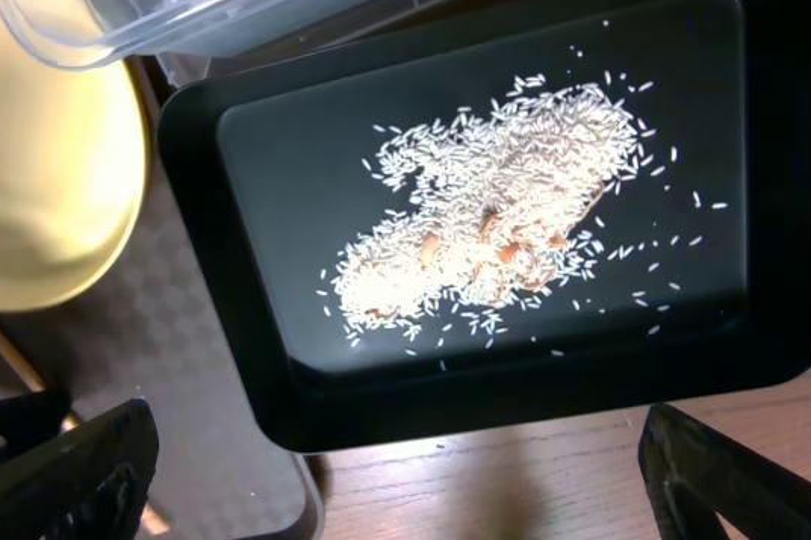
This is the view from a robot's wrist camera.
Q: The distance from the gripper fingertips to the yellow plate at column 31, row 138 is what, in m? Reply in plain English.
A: Measured from the fingertips, the yellow plate at column 31, row 138 is 0.264m away.
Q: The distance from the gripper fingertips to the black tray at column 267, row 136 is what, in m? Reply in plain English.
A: Measured from the fingertips, the black tray at column 267, row 136 is 0.188m away.
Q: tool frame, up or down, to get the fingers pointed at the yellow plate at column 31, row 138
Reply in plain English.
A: In the tool frame, pointing straight at the yellow plate at column 31, row 138 requires the gripper to move up.
